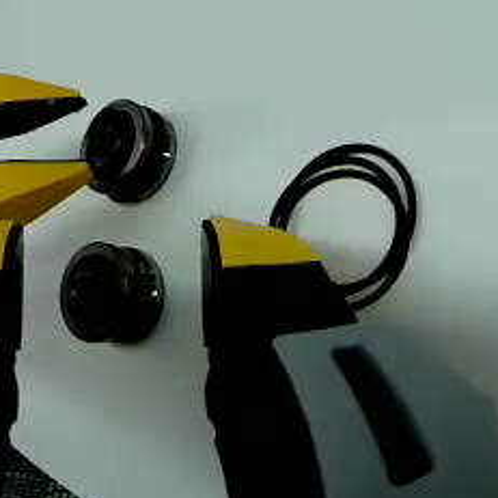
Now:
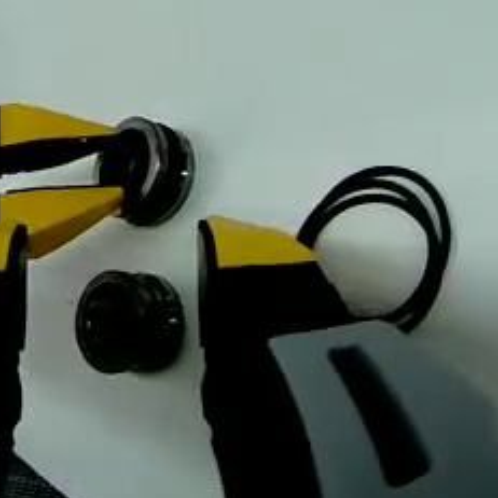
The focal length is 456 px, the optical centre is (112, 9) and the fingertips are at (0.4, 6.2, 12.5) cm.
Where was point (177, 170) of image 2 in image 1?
[160, 151]
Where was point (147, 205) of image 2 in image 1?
[129, 182]
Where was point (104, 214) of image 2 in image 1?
[80, 184]
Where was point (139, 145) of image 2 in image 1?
[125, 126]
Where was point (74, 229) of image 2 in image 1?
[51, 199]
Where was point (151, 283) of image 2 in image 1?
[136, 257]
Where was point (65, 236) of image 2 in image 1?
[43, 205]
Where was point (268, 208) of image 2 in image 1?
[248, 186]
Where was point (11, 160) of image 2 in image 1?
out of view
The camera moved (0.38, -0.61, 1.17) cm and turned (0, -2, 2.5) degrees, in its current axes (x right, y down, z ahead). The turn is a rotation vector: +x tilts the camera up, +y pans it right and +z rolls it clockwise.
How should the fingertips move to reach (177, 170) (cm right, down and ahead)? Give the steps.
In image 1: (160, 151)
Lens distortion: too large to triangulate
Estimated depth ≈ 16.5 cm
Right of the camera ≈ 2.5 cm
Down from the camera ≈ 6.1 cm
From the fingertips = (right, down, depth) - fingertips = (2.5, 6.1, 16.5) - (0.4, 6.2, 12.5) = (2.1, -0.1, 4.0) cm
Between the fingers? no
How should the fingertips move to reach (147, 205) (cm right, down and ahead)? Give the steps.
In image 1: (129, 182)
Lens distortion: too large to triangulate
Estimated depth ≈ 16.4 cm
Right of the camera ≈ 1.4 cm
Down from the camera ≈ 7.6 cm
From the fingertips = (right, down, depth) - fingertips = (1.4, 7.6, 16.4) - (0.4, 6.2, 12.5) = (1.0, 1.4, 3.9) cm
Between the fingers? no
